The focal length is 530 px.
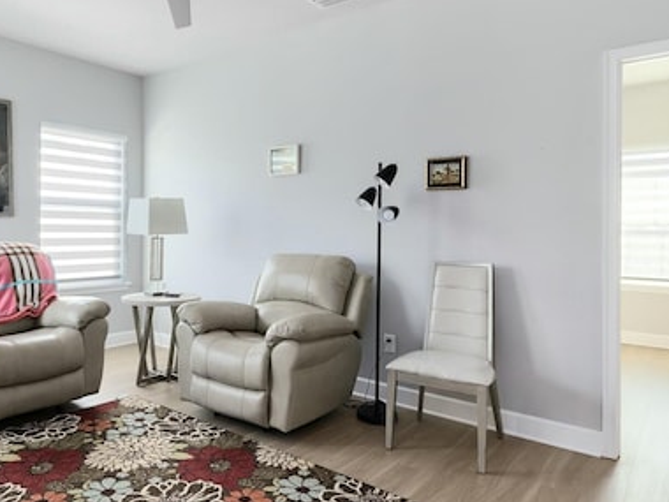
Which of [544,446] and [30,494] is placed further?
[544,446]

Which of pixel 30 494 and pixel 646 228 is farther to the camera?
pixel 646 228

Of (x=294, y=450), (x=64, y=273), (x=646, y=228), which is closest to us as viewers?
(x=294, y=450)

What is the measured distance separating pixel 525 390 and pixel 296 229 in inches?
73.4

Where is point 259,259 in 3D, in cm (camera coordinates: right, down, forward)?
(-63, 7, 432)

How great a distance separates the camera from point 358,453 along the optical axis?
2856 mm

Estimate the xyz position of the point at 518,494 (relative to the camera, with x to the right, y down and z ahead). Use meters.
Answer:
(0.79, 1.07, 2.54)

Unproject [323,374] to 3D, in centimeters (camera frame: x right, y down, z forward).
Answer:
(-8, 69, 304)

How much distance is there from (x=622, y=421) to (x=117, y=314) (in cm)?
408

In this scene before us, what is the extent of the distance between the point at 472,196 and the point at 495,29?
38.8 inches

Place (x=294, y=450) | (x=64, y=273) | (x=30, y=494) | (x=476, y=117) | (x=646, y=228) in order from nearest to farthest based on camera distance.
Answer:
(x=30, y=494)
(x=294, y=450)
(x=476, y=117)
(x=64, y=273)
(x=646, y=228)

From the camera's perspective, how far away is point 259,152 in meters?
4.27

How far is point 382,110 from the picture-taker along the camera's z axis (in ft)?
12.0

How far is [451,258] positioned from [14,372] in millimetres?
2638

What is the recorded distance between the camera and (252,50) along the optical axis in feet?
14.0

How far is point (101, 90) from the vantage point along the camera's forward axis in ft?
15.5

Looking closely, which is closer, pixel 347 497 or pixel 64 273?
pixel 347 497

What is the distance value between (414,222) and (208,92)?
7.49 ft

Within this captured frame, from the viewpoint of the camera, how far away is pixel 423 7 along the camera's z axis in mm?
3474

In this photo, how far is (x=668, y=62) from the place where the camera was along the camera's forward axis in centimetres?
487

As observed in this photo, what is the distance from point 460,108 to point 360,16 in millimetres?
1016

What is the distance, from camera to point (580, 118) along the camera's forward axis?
304 centimetres

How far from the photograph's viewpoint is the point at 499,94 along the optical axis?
3262 millimetres
